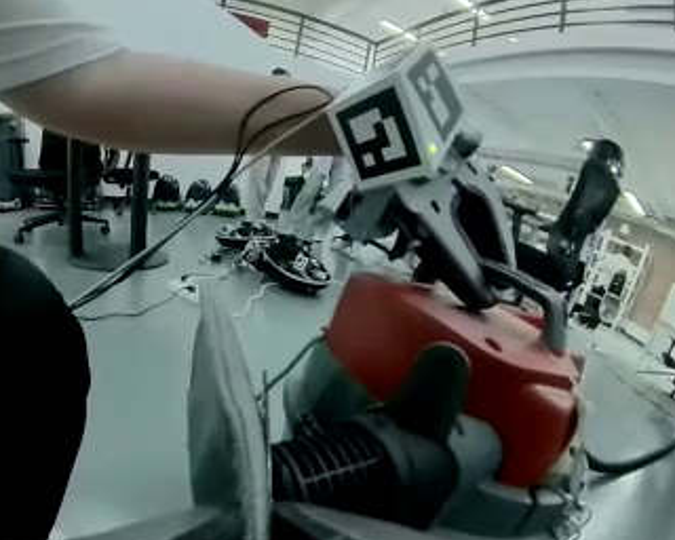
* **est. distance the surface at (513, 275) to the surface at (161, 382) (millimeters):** 760
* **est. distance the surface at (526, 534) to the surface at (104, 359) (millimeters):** 930
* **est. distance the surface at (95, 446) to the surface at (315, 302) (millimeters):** 1163
